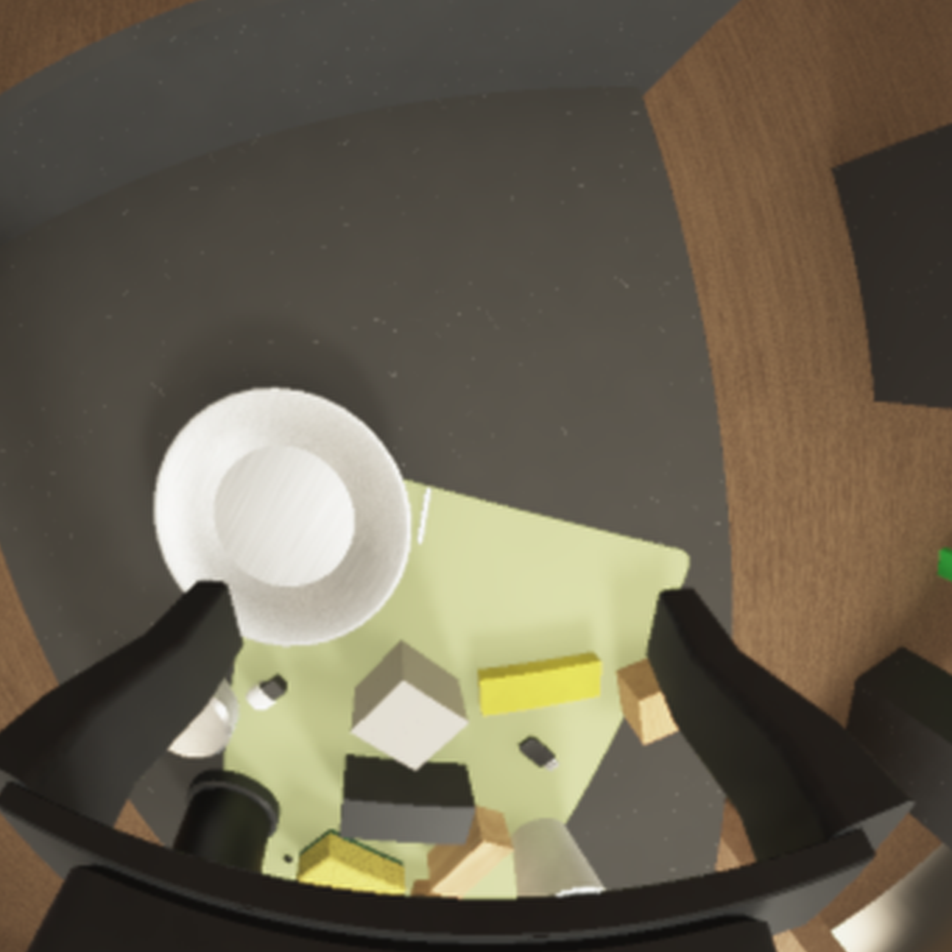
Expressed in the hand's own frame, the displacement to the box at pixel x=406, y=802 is 4 centimetres to the left, 29 centimetres down and 14 centimetres forward.
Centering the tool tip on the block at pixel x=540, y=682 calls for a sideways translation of 6 centimetres to the right.
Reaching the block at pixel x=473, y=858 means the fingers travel 1 centimetre to the right, 38 centimetres down and 14 centimetres forward.
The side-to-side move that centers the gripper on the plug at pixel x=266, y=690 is 15 centimetres to the left.
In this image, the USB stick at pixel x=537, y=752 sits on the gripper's right.
